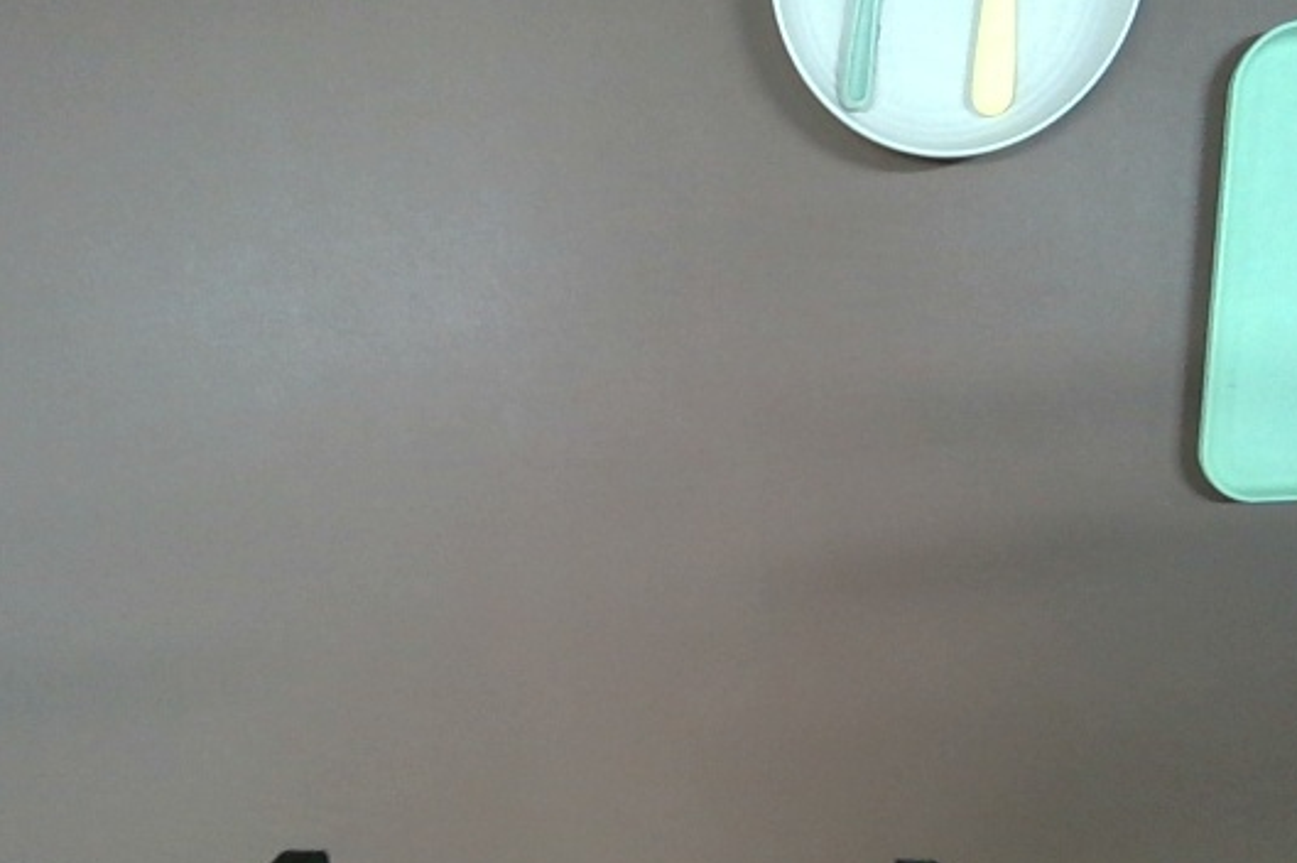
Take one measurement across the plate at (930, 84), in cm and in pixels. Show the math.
True span ≈ 17.6 cm
Edge pixels: (790, 57), (1114, 57)
Apparent span = 1114 − 790 = 324 px
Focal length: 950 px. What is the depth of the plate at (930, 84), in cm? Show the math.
Distance = focal length × true span / apparent span = 950 × 17.6 / 324 = 51.6 cm
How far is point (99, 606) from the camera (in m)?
0.609
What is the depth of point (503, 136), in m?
0.543
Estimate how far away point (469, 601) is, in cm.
60.4
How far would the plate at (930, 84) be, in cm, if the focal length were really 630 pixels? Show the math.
Distance = focal length × true span / apparent span = 630 × 17.6 / 324 = 34.2 cm
